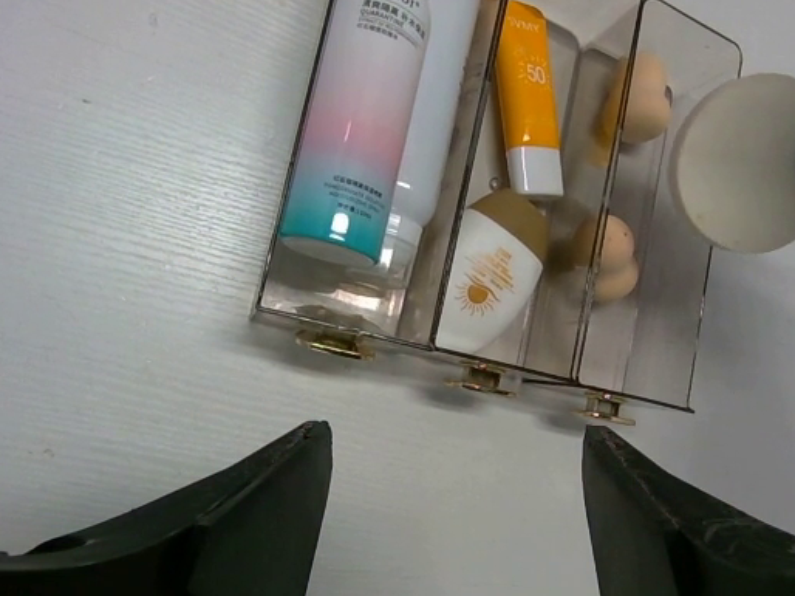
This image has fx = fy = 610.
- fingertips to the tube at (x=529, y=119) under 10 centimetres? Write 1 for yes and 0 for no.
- 0
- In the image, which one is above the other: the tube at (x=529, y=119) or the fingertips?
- the tube at (x=529, y=119)
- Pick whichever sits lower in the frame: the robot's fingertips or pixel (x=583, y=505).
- pixel (x=583, y=505)
